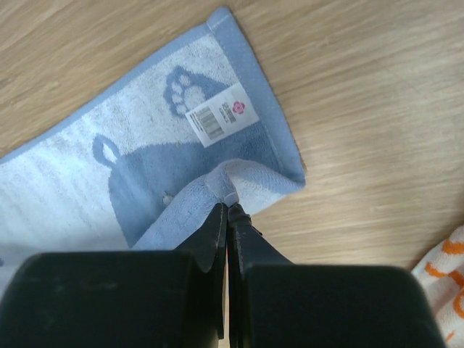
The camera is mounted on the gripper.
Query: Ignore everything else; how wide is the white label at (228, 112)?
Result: 30 mm
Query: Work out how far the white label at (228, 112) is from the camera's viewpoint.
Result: 207 mm
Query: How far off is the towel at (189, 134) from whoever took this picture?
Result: 225 mm
